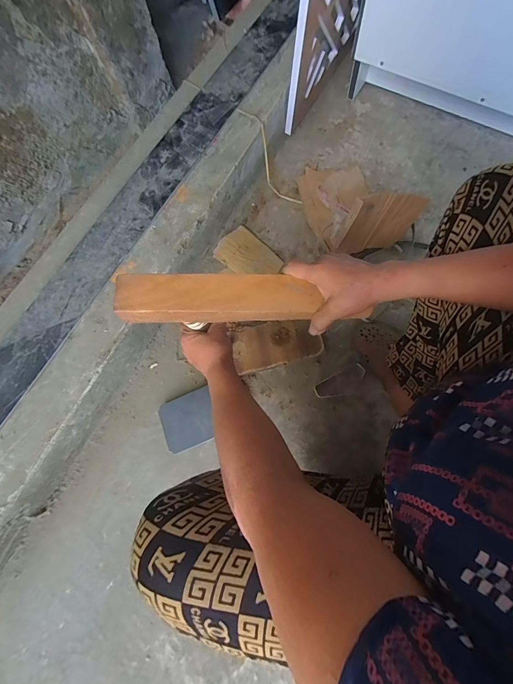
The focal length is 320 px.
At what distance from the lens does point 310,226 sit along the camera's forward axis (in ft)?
2.442

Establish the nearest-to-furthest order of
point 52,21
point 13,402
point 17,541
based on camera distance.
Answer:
point 13,402 → point 17,541 → point 52,21

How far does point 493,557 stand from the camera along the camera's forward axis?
0.144 metres

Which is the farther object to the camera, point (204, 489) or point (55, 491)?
point (55, 491)

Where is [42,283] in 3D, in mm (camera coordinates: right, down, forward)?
(-403, -113, 613)

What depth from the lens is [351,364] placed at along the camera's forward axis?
0.665 m

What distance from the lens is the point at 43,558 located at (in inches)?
24.23

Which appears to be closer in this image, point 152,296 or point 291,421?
point 152,296

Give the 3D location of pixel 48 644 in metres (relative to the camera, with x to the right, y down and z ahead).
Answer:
(-0.361, 0.525, 0.591)

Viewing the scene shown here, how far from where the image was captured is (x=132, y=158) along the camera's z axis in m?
0.680

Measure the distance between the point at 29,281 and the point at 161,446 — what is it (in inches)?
16.03

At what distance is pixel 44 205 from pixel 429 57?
1058 millimetres

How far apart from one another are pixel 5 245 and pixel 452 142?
119.8 cm

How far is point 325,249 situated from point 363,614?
0.662 meters

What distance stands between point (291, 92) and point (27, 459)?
0.886 m

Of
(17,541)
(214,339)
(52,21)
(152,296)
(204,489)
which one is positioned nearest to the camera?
(204,489)

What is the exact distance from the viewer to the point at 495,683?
11.1 centimetres

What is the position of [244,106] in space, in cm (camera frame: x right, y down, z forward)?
(-2.6, -52.2, 68.8)

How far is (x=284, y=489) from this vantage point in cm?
24.2

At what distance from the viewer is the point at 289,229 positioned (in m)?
0.749

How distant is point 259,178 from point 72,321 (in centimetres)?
52.9

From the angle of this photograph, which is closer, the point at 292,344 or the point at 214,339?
the point at 214,339

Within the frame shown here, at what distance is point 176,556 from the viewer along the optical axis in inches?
11.13
